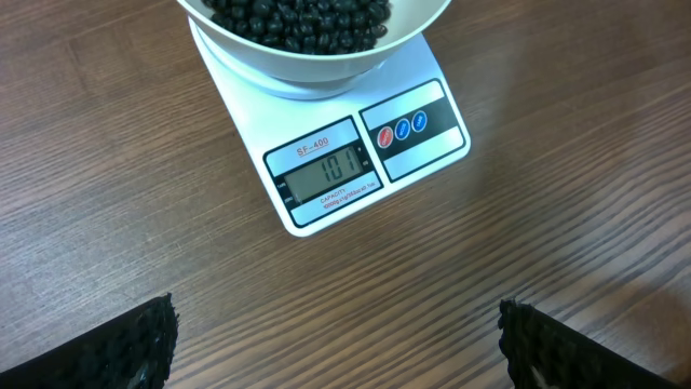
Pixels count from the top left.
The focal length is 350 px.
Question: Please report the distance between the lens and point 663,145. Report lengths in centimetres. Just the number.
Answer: 32

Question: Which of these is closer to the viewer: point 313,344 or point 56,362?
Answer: point 56,362

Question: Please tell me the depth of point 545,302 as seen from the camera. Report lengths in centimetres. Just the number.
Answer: 28

